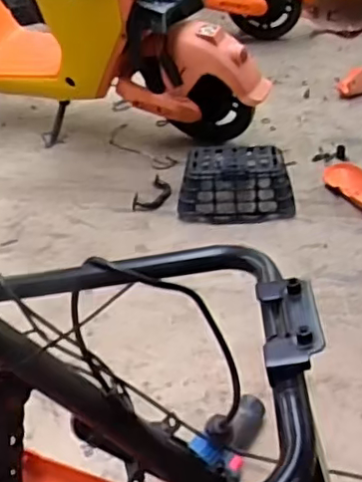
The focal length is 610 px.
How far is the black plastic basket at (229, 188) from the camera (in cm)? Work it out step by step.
Edges: (179, 192), (293, 192)
Physical span ~ 32.3 cm
Apparent span = 293 - 179 = 114 px
Distance from the camera = focal length * physical span / apparent span = 610 * 32.3 / 114 = 172.8 cm
